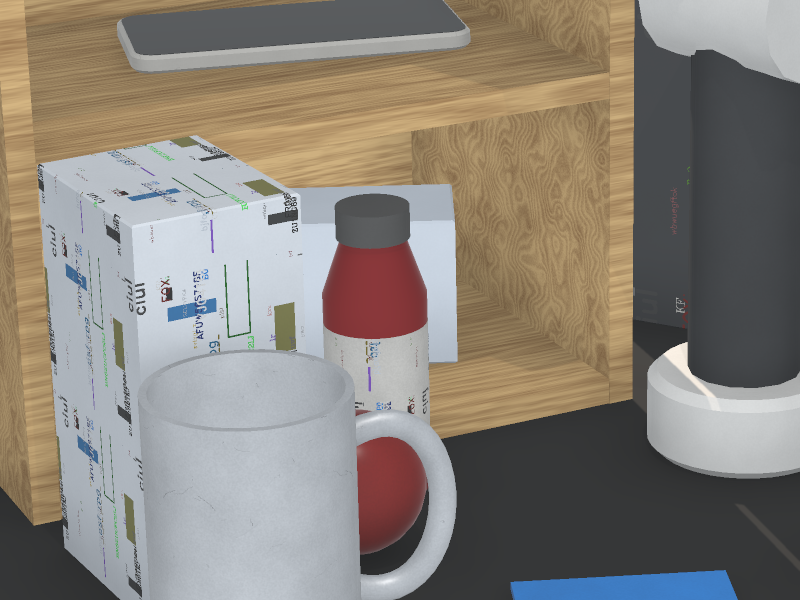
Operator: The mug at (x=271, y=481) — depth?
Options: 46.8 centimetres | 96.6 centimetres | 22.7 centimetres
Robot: 96.6 centimetres
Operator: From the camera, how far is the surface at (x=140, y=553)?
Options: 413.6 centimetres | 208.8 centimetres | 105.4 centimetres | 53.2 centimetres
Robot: 105.4 centimetres
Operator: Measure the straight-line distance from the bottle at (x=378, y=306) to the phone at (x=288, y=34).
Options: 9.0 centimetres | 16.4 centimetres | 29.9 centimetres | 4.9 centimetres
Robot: 16.4 centimetres
